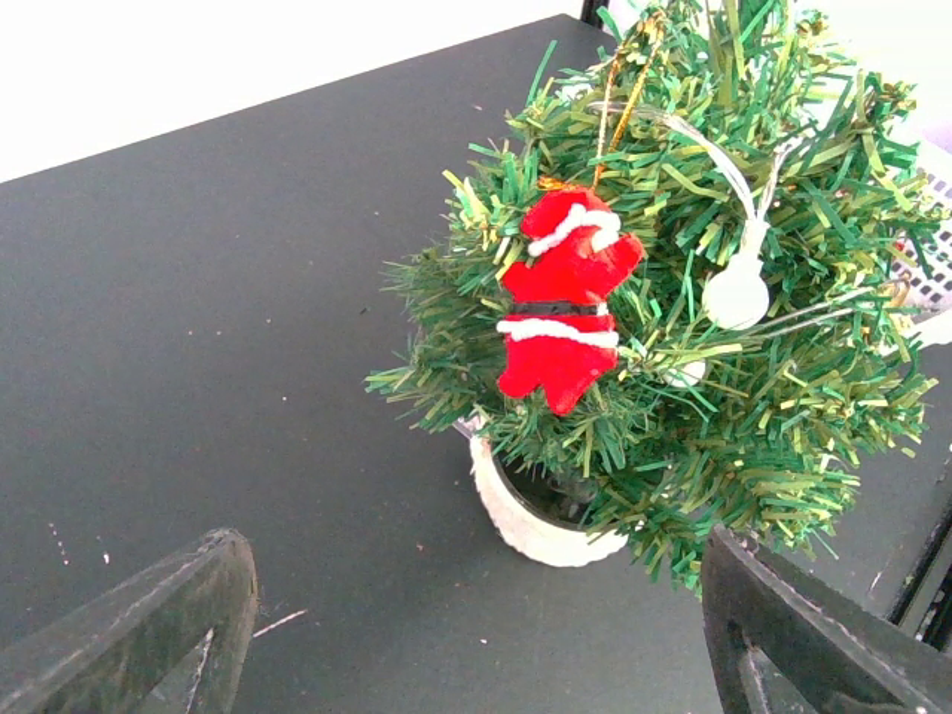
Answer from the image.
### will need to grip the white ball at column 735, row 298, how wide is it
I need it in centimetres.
It measures about 1.5 cm.

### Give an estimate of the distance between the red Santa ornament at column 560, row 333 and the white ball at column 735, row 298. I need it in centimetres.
It comes to 4.3 cm.

